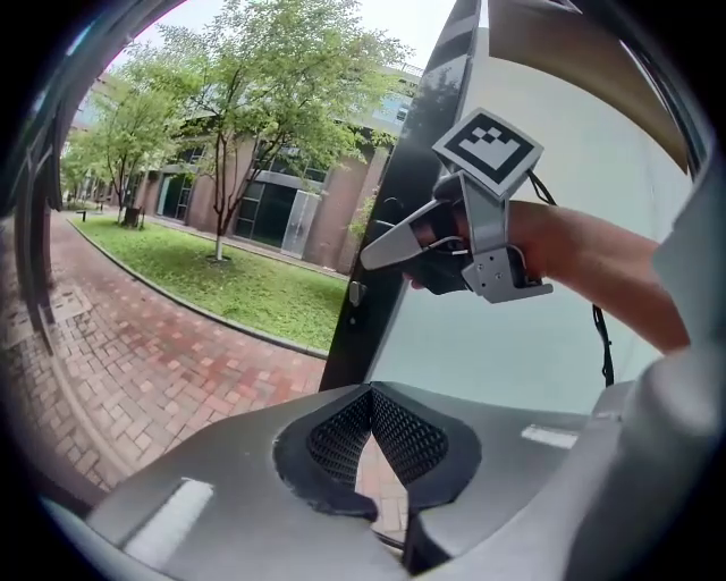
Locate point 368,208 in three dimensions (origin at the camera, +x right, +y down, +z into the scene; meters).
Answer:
(0.042, -1.497, 2.902)

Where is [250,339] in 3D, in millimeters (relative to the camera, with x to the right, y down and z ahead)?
(-1133, 480, 1456)

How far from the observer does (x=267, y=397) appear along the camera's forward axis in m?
0.975

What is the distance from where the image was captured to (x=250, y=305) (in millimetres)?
1987

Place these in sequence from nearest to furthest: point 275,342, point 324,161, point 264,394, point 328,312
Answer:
point 264,394 < point 275,342 < point 328,312 < point 324,161

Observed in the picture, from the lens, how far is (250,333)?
1516 millimetres

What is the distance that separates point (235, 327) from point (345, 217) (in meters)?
5.576

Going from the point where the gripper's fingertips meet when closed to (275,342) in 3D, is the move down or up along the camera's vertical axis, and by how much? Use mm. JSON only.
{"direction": "down", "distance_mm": 456}

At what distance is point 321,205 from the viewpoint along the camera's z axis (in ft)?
19.588

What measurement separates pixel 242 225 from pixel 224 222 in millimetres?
3997

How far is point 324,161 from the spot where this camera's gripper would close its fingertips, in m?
4.357

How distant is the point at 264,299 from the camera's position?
2.295 meters

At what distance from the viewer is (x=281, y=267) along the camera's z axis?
14.178 feet

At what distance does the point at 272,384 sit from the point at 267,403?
183mm

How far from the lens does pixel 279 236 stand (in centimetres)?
623.0

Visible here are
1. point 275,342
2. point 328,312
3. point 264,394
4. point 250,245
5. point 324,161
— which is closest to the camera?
point 264,394

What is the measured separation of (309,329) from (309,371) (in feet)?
2.219

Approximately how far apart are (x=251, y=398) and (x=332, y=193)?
21.797 ft

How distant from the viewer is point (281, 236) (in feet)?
20.464

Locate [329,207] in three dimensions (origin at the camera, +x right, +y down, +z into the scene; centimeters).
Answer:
(-136.5, -316.8, 598.2)

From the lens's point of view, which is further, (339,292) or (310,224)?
(310,224)

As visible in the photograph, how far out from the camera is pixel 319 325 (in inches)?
85.24

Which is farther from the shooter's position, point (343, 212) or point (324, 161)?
point (343, 212)

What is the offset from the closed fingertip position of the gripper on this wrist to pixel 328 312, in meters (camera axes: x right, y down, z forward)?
(-0.591, 0.284, 2.503)

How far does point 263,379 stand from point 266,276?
2651 millimetres

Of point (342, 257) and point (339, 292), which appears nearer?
point (339, 292)
